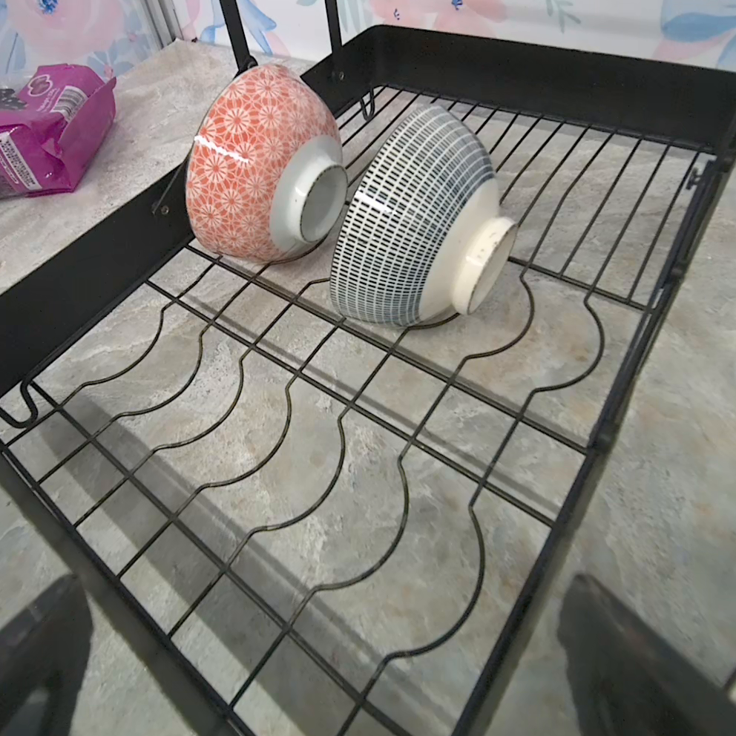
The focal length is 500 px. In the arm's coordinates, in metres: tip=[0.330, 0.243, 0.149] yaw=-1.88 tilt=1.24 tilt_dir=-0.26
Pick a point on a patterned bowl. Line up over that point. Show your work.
Patterned bowl: pixel (429, 237)
Spot straight below the gripper: (384, 720)
Offset right in the picture ~ 0.037 m
Offset up in the picture ~ 0.155 m
Picture right, in the arm's axes = (cos(yaw), sin(yaw)) = (cos(-1.88), sin(-1.88)) = (-0.304, -0.953)
Picture up, in the arm's axes = (-sin(yaw), cos(yaw)) = (0.953, -0.304)
Move = offset right * picture right + offset up * picture up = 0.037 * (-0.304, -0.953) + 0.155 * (0.953, -0.304) = (0.136, -0.082) m
Target = tip + move = (0.330, 0.243) + (0.136, -0.082) = (0.466, 0.161) m
Distance to move = sqrt(0.136**2 + (-0.082)**2) = 0.159 m
Lined up before moving (within 0.02 m)? 0.159 >= 0.02, so no
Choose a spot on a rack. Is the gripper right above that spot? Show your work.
Rack: pixel (305, 487)
Spot straight below the gripper: (384, 720)
Offset right in the picture ~ -0.035 m
Offset up in the picture ~ 0.089 m
Picture right, in the arm's axes = (cos(yaw), sin(yaw)) = (cos(-1.88), sin(-1.88)) = (-0.304, -0.953)
Picture up, in the arm's axes = (-sin(yaw), cos(yaw)) = (0.953, -0.304)
Move = offset right * picture right + offset up * picture up = -0.035 * (-0.304, -0.953) + 0.089 * (0.953, -0.304) = (0.095, 0.006) m
Target = tip + move = (0.330, 0.243) + (0.095, 0.006) = (0.425, 0.249) m
Distance to move = sqrt(0.095**2 + 0.006**2) = 0.095 m
Lined up (within 0.02 m)? 0.095 >= 0.02, so no
